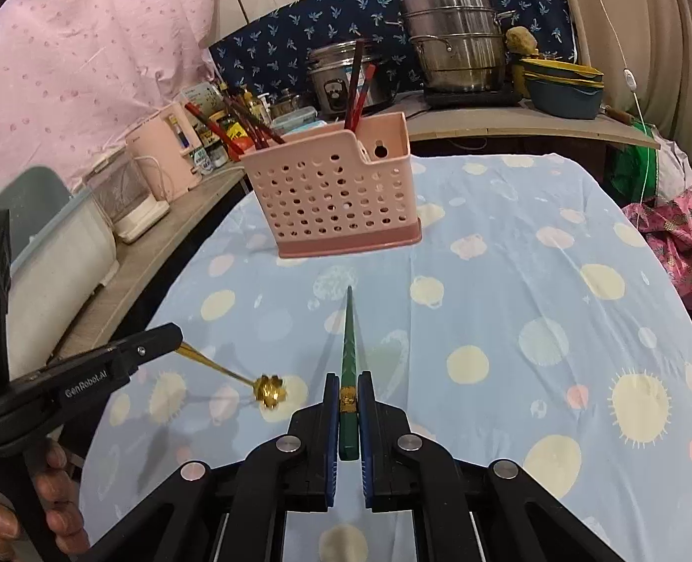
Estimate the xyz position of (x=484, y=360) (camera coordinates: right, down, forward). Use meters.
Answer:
(0.109, 0.061, 0.220)

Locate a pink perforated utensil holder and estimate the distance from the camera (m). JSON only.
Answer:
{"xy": [332, 202], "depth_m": 0.333}

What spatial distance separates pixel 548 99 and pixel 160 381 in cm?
95.2

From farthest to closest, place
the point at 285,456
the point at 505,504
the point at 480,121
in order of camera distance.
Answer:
the point at 480,121, the point at 285,456, the point at 505,504

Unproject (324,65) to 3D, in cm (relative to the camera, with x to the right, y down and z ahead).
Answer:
(-6.8, -67.2, 78.5)

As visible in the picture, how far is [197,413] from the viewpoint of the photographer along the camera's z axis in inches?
10.03

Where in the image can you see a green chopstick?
[349,341]

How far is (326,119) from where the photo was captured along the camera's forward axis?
0.940 meters

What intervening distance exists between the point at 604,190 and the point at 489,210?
2.140 feet

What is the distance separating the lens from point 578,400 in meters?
0.167

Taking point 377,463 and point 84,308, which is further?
point 84,308

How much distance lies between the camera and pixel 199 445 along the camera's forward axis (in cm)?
22.7

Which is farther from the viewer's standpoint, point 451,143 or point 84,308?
point 451,143

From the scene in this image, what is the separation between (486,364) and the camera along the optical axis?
216 millimetres

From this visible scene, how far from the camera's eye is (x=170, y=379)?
0.295 meters

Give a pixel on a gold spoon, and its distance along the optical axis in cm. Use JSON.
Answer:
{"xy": [268, 392], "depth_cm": 24.4}

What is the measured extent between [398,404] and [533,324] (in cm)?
13.4

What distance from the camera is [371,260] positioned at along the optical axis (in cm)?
34.5

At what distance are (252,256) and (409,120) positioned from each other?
55.5 centimetres

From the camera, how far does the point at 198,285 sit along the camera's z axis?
1.363ft
